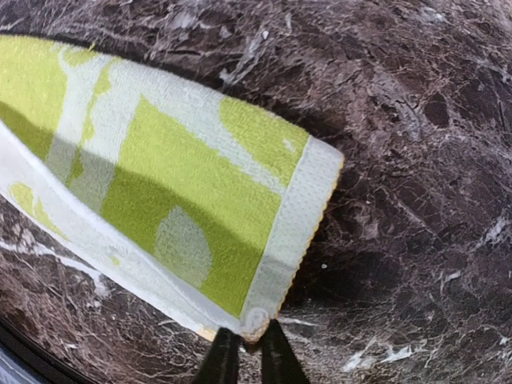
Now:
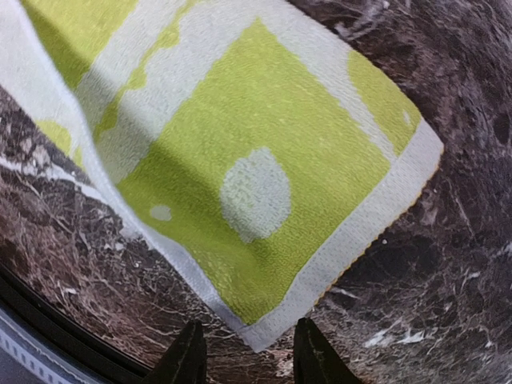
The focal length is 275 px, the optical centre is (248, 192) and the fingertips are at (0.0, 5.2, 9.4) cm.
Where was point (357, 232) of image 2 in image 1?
[276, 267]
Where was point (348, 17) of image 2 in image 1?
[230, 61]
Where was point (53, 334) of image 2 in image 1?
out of view
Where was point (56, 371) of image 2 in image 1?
out of view
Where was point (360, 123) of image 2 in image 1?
[241, 166]
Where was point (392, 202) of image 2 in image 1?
[295, 232]
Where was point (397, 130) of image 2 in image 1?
[278, 162]
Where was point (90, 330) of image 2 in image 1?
[94, 379]
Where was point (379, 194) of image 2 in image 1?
[280, 228]
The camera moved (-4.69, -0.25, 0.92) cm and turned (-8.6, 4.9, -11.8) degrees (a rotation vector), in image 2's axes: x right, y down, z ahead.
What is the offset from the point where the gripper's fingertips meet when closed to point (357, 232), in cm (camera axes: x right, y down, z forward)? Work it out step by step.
Same point in image 1: (276, 267)
Lens distortion: small
With the camera's turn undone = (276, 267) rotated by (8.6, -4.9, 11.8) degrees = (241, 226)
Parallax in x = 241 - 357 = -116 px
Pixels from centre = 241 - 248 = -7 px
Depth = (focal length · move right - pixels from centre · move ahead) / parallax = (275 · (-4.69) - (-7) · 0.92) / (-116) = (-1289.75 - (-6.44)) / (-116) = -1283.31 / (-116) = 11.1 cm
Right of the camera ≈ 4.6 cm
Down from the camera ≈ 1.7 cm
Offset = (right, down, depth) - fingertips = (4.6, 1.7, 11.1) - (0.0, 5.2, 9.4) = (4.6, -3.5, 1.7) cm
Between the fingers? no
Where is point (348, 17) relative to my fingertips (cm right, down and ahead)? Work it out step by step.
Same point in image 1: (230, 61)
Lens distortion: too large to triangulate
Depth ≈ 9.6 cm
Right of the camera ≈ 4.3 cm
Down from the camera ≈ -7.6 cm
Offset = (right, down, depth) - fingertips = (4.3, -7.6, 9.6) - (0.0, 5.2, 9.4) = (4.3, -12.8, 0.2) cm
Between the fingers? no
